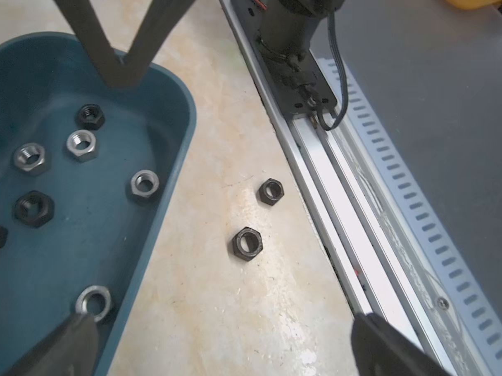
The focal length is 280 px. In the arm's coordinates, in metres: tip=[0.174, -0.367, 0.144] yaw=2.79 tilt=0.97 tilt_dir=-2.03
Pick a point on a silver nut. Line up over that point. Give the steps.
Silver nut: pixel (92, 301)
Spot straight below the gripper: (190, 322)
Offset right in the image ~ -0.072 m
Offset up in the image ~ 0.012 m
Image right, in the arm's axes = (cos(yaw), sin(yaw)) = (cos(2.79), sin(2.79)) = (-0.939, 0.344)
Image up, in the arm's axes = (-sin(yaw), cos(yaw)) = (-0.344, -0.939)
Move = offset right * image right + offset up * image up = -0.072 * (-0.939, 0.344) + 0.012 * (-0.344, -0.939) = (0.063, -0.036) m
Target = tip + move = (0.174, -0.367) + (0.063, -0.036) = (0.237, -0.403) m
Length of the move = sqrt(0.063**2 + (-0.036)**2) = 0.073 m
Lined up before the move (within 0.02 m)? 0.073 >= 0.02, so no
